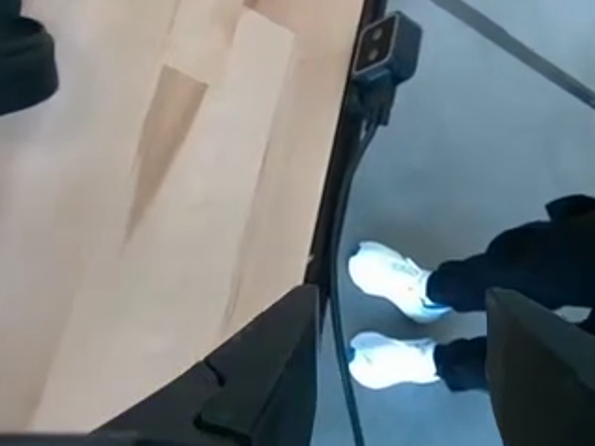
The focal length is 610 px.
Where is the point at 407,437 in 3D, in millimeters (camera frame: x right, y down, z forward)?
(269, 519, 1450)

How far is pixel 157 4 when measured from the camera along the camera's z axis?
0.411m

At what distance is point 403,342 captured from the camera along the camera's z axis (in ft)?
4.702

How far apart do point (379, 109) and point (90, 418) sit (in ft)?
0.927

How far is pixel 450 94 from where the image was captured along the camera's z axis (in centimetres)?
175.6

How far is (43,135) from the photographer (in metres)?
0.366

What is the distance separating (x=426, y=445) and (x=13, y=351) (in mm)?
1317

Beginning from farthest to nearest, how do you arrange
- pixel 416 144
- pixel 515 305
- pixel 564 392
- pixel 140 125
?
1. pixel 416 144
2. pixel 140 125
3. pixel 515 305
4. pixel 564 392

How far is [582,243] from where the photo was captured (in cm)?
87.9

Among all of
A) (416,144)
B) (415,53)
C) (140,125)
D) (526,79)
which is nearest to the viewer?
(140,125)

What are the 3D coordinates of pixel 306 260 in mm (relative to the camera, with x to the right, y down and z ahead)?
(8, 27, 438)

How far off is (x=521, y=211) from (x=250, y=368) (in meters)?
1.896

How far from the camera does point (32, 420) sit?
1.122 feet

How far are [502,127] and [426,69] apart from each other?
0.336 meters

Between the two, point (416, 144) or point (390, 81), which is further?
point (416, 144)

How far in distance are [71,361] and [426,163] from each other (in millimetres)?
1417

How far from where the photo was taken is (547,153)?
1.937 m

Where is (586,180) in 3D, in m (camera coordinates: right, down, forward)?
(1.017, -0.151, 2.030)

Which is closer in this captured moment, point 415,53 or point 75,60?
point 75,60

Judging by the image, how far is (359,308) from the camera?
4.894ft

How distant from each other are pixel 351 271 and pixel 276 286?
1064mm

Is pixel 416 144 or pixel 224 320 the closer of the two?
pixel 224 320

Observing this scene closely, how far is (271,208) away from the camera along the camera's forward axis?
0.431 m
